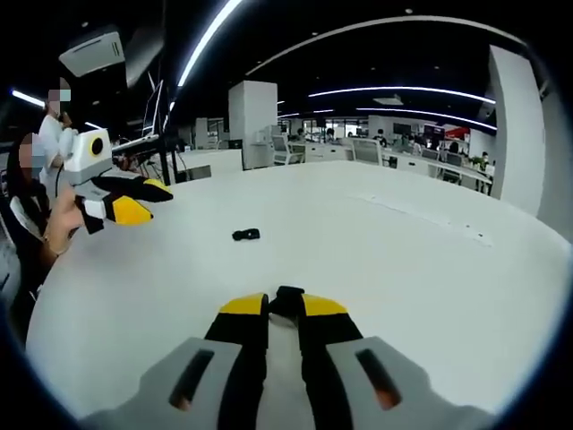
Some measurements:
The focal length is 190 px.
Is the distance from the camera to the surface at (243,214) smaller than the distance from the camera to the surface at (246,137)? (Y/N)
Y
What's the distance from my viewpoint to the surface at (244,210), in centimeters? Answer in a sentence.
The distance from the camera to the surface at (244,210) is 31.6 cm.
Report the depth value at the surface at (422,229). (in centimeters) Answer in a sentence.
Along the camera's viewing axis, the surface at (422,229) is 23.5 cm out.
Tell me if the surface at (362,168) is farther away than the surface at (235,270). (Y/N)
Y
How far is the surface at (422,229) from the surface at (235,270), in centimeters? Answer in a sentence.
The actual distance between the surface at (422,229) and the surface at (235,270) is close to 26.7 cm.
